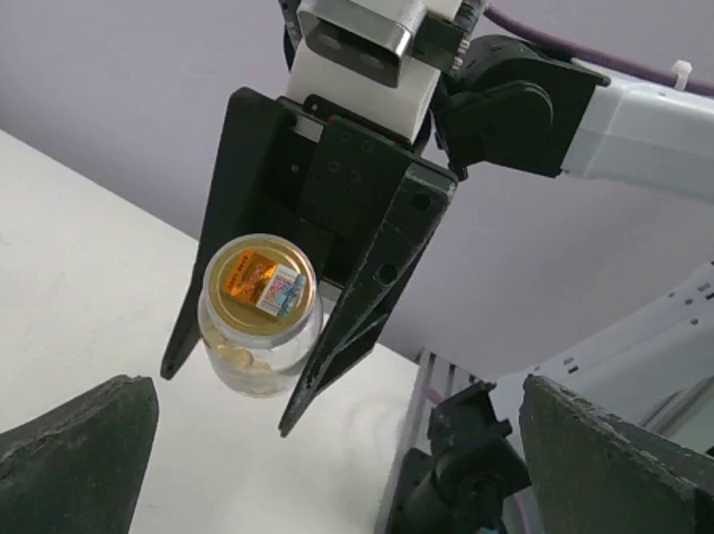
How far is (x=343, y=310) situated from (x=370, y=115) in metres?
0.08

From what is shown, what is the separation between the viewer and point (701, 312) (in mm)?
425

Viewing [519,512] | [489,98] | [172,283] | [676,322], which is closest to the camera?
[489,98]

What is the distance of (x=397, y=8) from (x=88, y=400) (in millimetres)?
170

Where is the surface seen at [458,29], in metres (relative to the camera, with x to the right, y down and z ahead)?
(0.037, -0.086, 0.235)

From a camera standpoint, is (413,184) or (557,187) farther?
(557,187)

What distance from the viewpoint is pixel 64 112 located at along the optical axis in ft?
2.65

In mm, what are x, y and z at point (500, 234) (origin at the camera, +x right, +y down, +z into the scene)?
(168, -38, 753)

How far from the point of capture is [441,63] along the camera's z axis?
24.8 cm

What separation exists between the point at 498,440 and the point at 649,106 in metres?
0.24

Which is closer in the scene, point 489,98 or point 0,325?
point 489,98

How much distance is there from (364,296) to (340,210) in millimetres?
44

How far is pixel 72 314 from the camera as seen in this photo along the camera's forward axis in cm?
57.1

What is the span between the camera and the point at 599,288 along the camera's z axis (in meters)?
0.75

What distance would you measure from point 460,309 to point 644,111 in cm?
47.6

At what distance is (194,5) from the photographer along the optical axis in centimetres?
73.1

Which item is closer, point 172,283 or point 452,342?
point 172,283

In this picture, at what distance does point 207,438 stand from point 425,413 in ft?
0.89

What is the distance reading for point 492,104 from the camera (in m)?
0.32

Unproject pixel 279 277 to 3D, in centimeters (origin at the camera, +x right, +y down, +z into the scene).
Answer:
(-2.8, 0.4, 22.2)

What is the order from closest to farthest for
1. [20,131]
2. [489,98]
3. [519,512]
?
1. [489,98]
2. [519,512]
3. [20,131]

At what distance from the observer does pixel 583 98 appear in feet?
1.10

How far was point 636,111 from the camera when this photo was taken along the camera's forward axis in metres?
0.34
